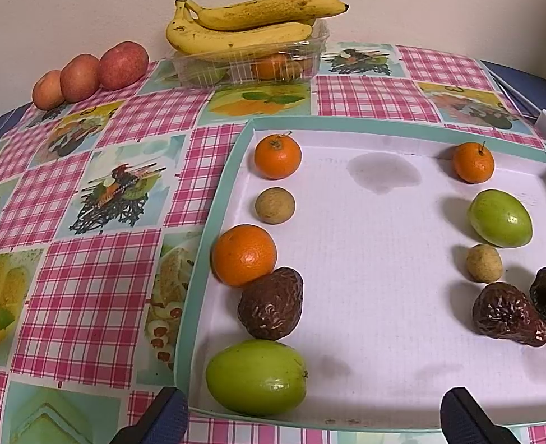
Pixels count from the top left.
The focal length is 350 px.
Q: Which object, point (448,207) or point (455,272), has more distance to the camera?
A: point (448,207)
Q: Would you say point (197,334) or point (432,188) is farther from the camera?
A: point (432,188)
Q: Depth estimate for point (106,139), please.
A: 35.9 cm
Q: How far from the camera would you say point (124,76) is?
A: 44.8 cm
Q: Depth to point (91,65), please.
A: 44.8 cm
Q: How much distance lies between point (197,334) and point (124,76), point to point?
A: 42.9 cm
